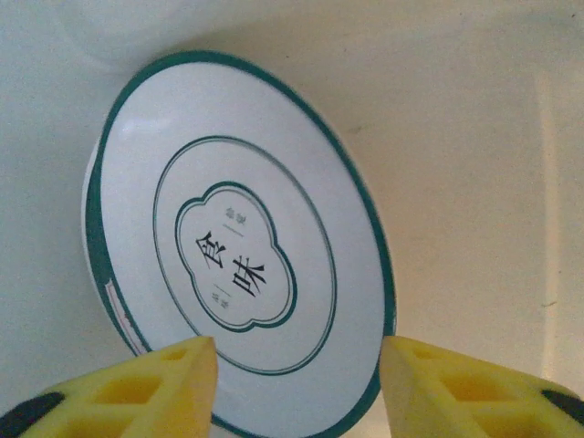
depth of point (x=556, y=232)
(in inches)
approximately 5.2 in
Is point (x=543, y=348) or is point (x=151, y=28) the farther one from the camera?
point (x=151, y=28)
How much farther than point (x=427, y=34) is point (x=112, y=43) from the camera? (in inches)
approximately 3.5 in
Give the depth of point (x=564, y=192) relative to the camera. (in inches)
approximately 5.1 in
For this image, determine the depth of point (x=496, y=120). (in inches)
approximately 5.3 in
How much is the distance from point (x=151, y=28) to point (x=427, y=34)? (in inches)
approximately 6.3 in
